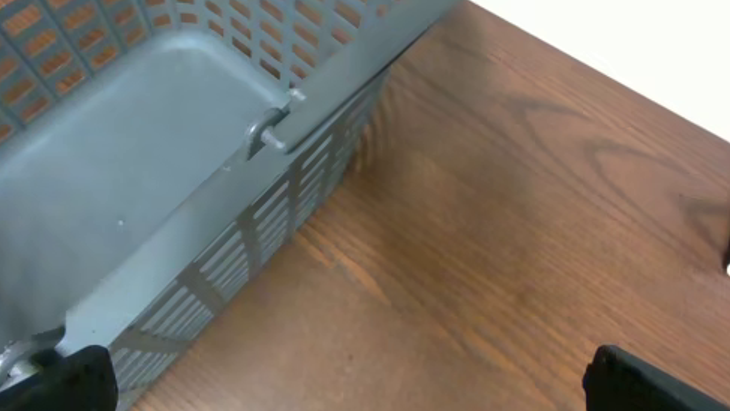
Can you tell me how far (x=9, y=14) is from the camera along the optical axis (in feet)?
1.083

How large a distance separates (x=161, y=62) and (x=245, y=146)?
14.07 inches

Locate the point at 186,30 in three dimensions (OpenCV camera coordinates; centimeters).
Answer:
(-17.2, -16.8, 46.1)

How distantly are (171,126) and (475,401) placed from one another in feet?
1.165

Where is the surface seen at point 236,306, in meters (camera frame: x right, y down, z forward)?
(-0.109, 0.086, 0.408)

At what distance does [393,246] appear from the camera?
1.459ft

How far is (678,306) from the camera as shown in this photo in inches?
17.89

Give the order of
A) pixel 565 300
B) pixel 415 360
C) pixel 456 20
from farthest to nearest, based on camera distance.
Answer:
1. pixel 456 20
2. pixel 565 300
3. pixel 415 360

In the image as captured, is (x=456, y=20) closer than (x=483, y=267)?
No

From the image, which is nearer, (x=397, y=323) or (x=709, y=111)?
(x=397, y=323)

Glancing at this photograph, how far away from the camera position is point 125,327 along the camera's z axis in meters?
0.133

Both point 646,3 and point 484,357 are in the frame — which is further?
point 646,3

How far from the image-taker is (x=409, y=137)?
0.489 metres

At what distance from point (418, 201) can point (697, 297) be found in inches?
10.77

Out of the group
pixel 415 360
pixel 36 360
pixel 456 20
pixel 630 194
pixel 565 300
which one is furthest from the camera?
pixel 456 20

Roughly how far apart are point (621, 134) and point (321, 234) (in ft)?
1.098

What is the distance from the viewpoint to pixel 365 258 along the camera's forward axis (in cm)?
43.7

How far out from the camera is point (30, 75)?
37.2 centimetres

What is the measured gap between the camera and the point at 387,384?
1.311ft

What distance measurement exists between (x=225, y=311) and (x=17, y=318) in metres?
0.156

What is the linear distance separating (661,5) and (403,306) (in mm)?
374

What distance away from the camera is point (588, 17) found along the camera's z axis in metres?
0.514

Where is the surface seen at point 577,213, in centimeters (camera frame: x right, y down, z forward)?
(20.6, 0.8, 47.9)
